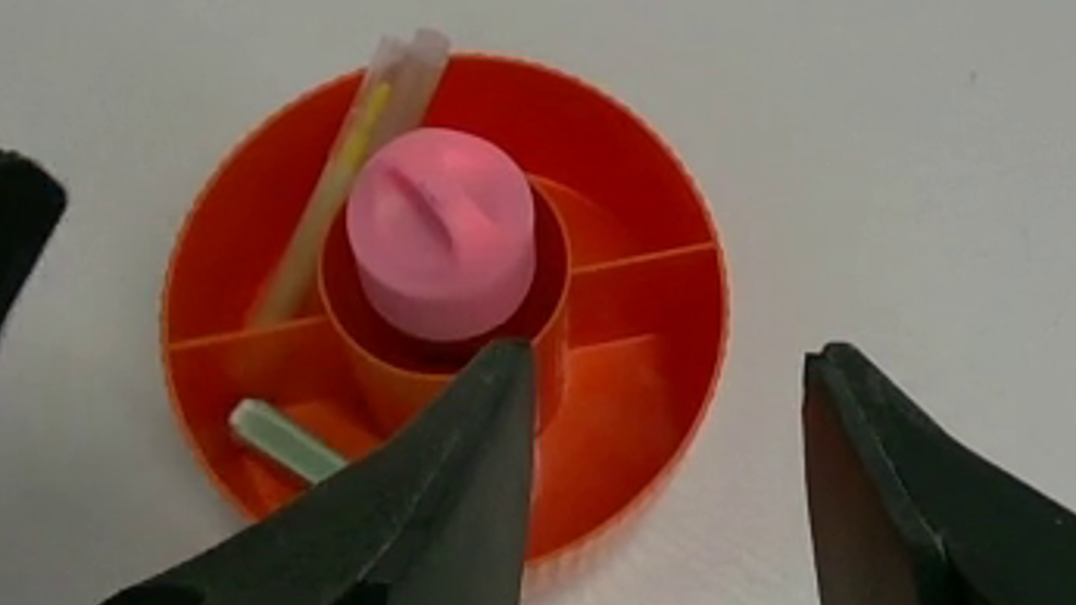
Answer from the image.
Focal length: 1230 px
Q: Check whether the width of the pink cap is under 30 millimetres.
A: no
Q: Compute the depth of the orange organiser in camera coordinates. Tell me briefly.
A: From the lens, the orange organiser is about 365 millimetres away.
